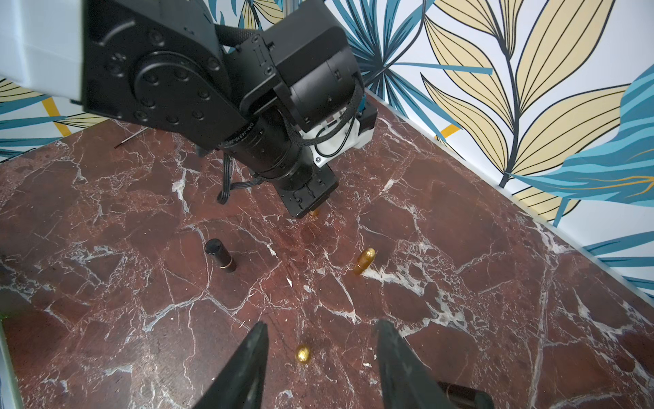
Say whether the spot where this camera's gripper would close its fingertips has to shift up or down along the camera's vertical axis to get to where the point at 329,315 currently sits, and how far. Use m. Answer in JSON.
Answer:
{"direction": "down", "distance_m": 0.098}

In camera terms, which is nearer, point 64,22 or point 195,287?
point 64,22

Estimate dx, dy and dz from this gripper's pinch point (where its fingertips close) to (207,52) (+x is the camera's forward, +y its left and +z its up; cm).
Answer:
(2.3, 5.9, 12.2)

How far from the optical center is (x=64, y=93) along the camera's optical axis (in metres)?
0.107

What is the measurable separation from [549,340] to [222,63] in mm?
508

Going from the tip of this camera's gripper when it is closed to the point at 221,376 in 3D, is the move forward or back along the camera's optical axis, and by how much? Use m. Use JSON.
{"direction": "back", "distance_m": 0.028}

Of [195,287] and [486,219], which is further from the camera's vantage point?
[486,219]

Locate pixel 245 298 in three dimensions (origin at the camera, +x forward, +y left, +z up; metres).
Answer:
(0.324, 0.107, -0.127)

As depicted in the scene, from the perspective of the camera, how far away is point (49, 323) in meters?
0.291

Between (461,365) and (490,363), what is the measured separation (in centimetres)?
4.3

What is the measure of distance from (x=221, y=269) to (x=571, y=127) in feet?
1.895

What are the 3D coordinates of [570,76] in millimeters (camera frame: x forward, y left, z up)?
(333, -362, 169)

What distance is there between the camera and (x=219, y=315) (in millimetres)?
312

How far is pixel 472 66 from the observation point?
41.2cm

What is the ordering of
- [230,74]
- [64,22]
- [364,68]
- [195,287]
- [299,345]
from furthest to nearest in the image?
[364,68], [195,287], [299,345], [230,74], [64,22]

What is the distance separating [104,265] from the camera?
0.329m

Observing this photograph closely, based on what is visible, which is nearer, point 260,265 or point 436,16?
point 260,265

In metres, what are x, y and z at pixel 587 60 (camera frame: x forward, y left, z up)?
(0.315, -0.366, 0.181)

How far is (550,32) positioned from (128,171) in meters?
0.692

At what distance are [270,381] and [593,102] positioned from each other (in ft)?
1.870

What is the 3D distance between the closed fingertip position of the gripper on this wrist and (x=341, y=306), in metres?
0.253

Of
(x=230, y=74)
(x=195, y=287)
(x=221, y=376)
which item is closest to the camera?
(x=221, y=376)

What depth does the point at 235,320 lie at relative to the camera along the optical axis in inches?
12.21

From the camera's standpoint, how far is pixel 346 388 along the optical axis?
0.285m

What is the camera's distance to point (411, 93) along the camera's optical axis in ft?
1.712

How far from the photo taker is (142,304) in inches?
12.20

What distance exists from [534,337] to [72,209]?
2.382 ft
